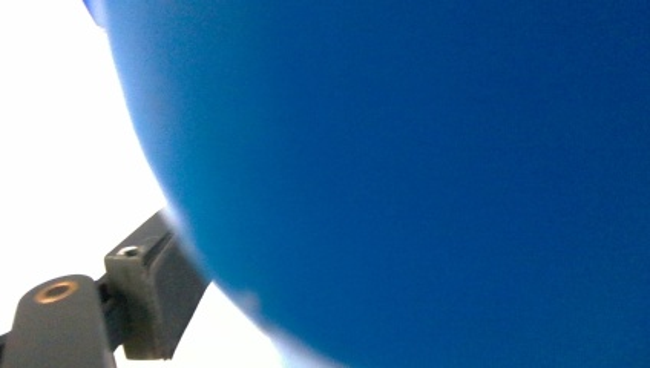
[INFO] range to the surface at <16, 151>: 205 mm.
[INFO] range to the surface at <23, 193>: 189 mm.
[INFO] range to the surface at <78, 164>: 201 mm.
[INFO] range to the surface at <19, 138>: 211 mm.
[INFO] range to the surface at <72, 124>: 219 mm.
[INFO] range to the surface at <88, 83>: 245 mm.
